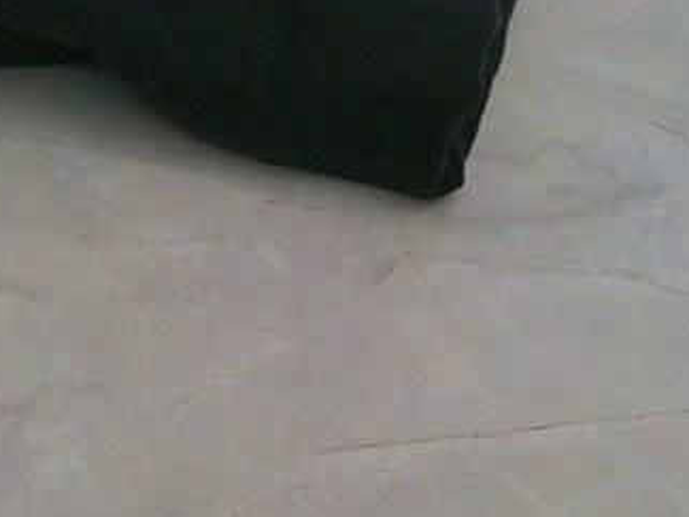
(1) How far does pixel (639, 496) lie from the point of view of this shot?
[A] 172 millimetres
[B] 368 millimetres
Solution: A
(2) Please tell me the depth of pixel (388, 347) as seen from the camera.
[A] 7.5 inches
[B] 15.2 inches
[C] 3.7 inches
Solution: A
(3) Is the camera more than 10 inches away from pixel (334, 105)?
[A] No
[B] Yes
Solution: A
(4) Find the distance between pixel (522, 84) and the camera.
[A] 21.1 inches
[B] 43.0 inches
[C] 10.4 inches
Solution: C
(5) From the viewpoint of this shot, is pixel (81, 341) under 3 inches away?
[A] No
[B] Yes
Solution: A
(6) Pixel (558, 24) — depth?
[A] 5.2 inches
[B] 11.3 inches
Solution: B
